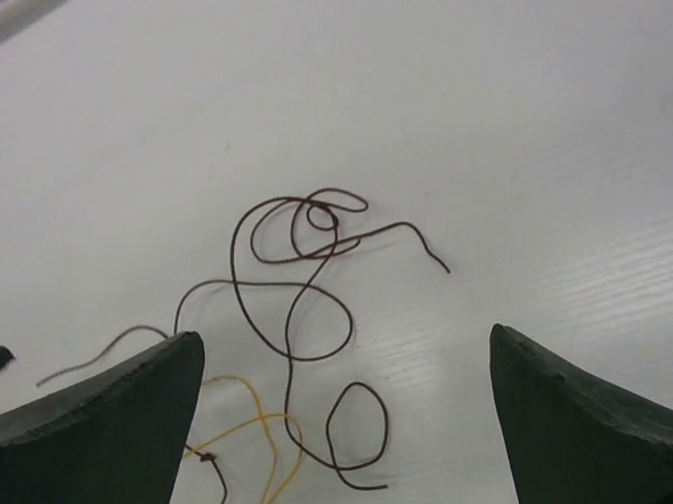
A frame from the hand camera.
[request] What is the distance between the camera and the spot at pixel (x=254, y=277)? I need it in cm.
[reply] 33.6 centimetres
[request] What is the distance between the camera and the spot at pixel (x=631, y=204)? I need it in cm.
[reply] 25.8 centimetres
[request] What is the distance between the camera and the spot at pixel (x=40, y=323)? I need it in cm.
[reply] 40.1 centimetres
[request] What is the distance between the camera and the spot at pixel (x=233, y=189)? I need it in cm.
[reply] 35.5 centimetres
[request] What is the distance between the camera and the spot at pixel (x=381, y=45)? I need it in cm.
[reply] 33.2 centimetres
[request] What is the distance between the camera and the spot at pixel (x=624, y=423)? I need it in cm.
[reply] 7.8 centimetres
